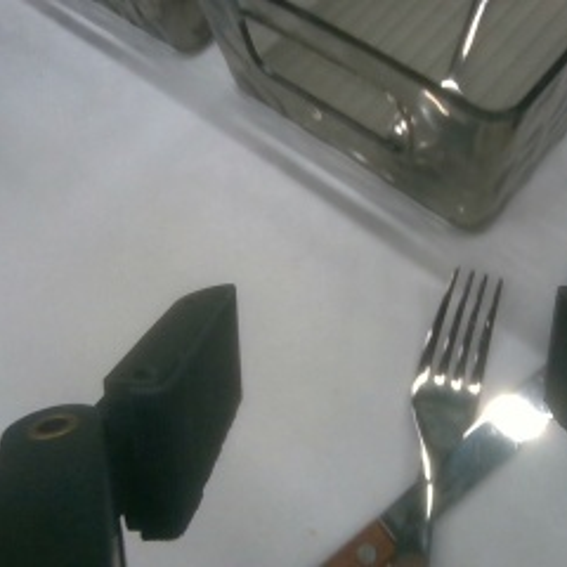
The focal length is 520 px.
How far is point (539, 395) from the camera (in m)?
0.188
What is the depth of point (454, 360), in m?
0.196
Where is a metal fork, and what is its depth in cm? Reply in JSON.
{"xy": [445, 388], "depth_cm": 19.3}
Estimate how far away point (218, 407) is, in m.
0.087
